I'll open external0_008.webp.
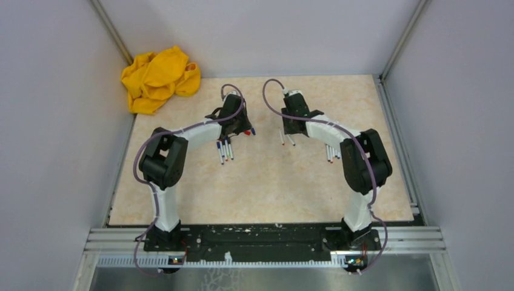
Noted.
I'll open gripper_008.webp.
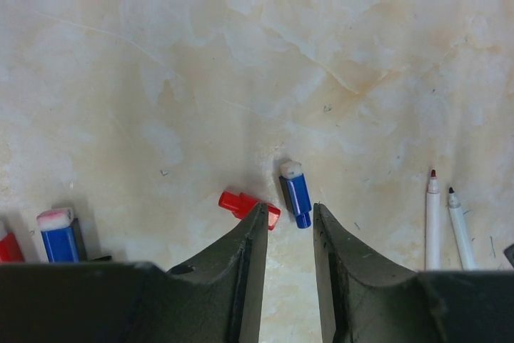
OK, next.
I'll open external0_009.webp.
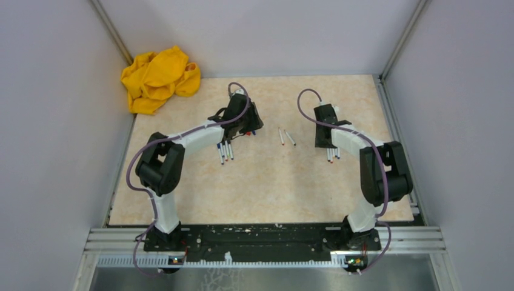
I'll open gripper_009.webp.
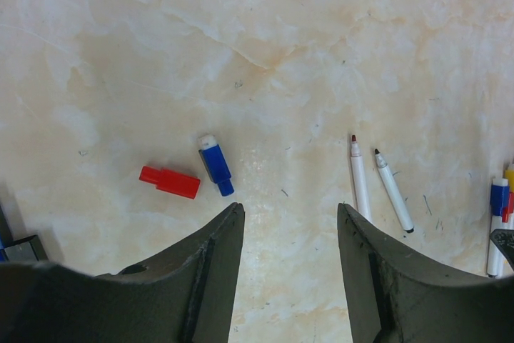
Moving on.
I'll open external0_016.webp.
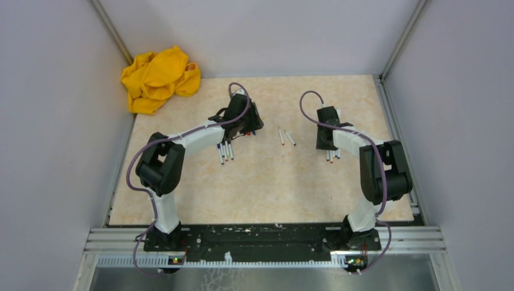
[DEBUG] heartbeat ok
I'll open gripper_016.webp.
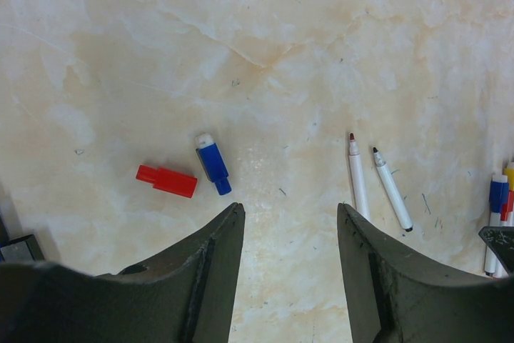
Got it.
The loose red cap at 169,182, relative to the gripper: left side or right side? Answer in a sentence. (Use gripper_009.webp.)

Aligning the TCP with the loose red cap at 169,182 requires a shift to the left.

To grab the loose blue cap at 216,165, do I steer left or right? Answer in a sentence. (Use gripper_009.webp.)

The loose blue cap at 216,165 lies to the gripper's left.

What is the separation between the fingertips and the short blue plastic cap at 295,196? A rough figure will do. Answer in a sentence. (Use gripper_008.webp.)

The short blue plastic cap at 295,196 lies roughly 3 centimetres from the fingertips.

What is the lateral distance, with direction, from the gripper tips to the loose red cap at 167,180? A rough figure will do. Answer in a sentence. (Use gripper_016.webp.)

In the left-right direction, the loose red cap at 167,180 is displaced from the claw by 7 centimetres to the left.

